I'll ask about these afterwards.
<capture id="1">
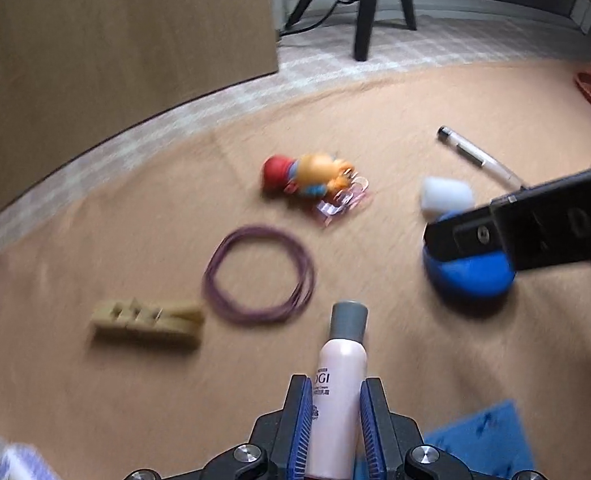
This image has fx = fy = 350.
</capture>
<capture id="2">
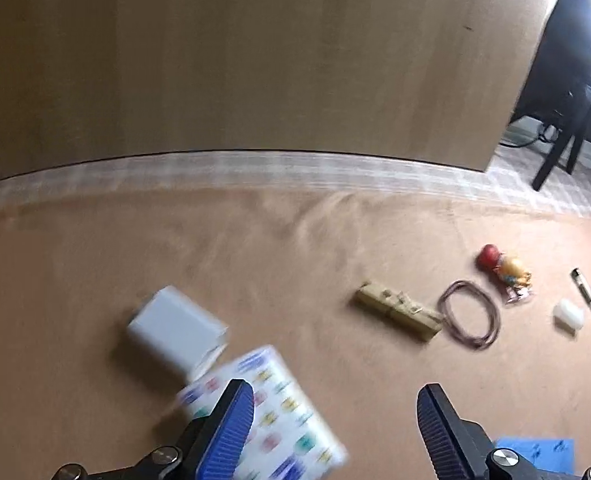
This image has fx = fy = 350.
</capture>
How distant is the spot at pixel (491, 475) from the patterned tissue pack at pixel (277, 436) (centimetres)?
12.0 centimetres

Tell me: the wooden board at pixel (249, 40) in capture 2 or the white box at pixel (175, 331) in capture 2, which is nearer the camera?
The white box

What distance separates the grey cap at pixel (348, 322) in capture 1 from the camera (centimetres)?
12.9 centimetres

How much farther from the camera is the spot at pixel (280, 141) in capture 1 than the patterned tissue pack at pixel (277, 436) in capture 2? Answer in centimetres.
8.3 centimetres

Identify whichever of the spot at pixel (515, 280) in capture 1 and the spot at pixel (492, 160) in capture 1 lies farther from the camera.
The spot at pixel (492, 160) in capture 1

